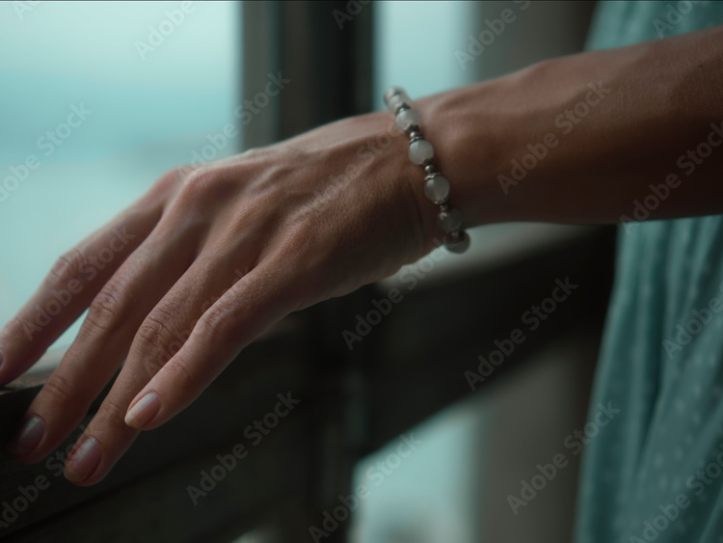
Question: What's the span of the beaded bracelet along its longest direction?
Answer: 6.6 cm.

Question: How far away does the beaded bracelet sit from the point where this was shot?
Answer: 29.7 cm.

